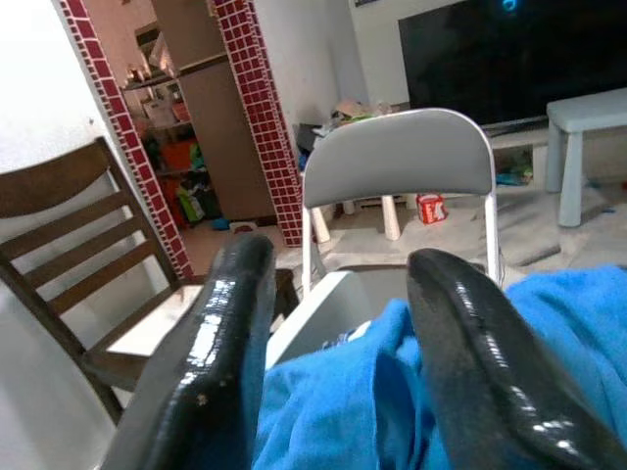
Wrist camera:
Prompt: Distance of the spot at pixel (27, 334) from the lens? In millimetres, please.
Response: 912 millimetres.

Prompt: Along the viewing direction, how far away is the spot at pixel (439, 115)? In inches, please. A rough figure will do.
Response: 32 inches.

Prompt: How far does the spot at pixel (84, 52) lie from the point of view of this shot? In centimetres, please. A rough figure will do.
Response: 112 centimetres.

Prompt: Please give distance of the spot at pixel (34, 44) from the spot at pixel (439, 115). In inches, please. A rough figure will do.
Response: 39 inches.

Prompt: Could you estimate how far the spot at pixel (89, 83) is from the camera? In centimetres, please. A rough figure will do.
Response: 112 centimetres.

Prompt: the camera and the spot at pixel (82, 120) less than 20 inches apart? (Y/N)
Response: N.

